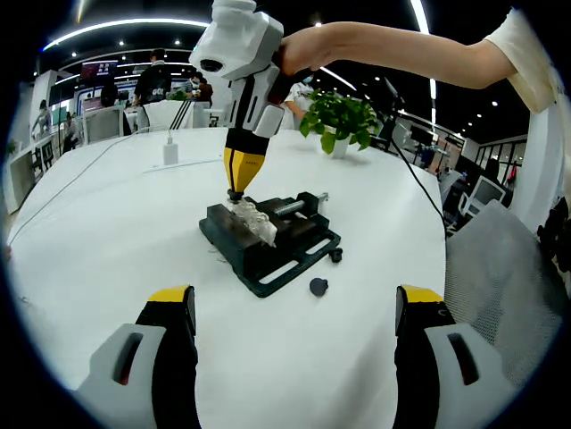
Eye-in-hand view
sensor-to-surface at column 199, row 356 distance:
101 millimeters.
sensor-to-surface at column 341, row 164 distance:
774 millimeters.
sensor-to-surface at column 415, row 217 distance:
443 millimeters.
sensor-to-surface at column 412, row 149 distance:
4128 millimeters.
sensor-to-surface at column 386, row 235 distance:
328 millimeters.
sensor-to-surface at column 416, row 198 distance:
603 millimeters.
